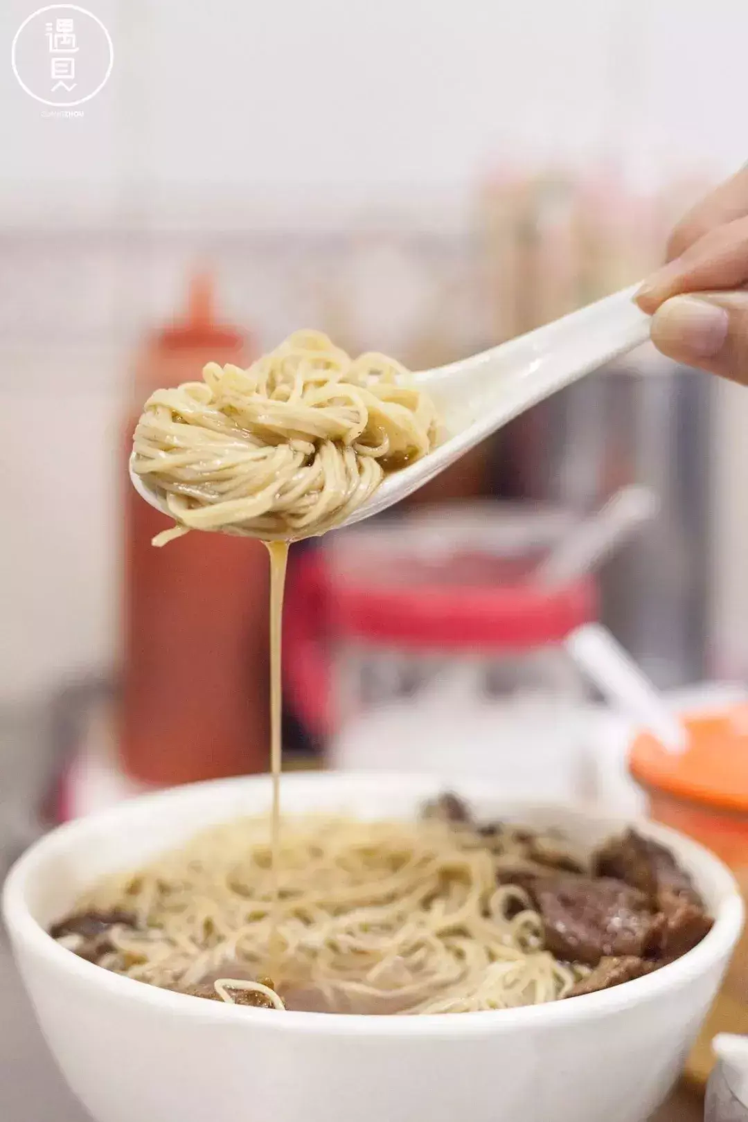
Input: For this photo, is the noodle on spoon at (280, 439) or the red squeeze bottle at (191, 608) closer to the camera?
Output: the noodle on spoon
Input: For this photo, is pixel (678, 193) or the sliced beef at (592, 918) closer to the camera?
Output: the sliced beef at (592, 918)
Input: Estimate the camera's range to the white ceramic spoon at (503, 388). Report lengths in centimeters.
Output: 38.3 centimeters
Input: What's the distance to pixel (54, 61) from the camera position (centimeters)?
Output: 39.5 centimeters
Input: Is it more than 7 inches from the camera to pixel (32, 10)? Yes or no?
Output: yes
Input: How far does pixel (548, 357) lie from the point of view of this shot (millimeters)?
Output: 381 millimeters
